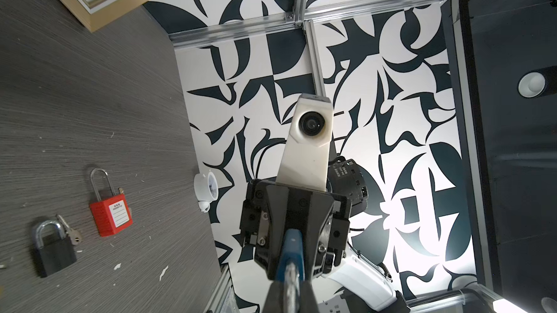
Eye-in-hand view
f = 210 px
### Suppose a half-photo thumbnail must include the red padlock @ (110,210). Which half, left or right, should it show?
left

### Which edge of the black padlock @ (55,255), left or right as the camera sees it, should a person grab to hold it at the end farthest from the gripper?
left

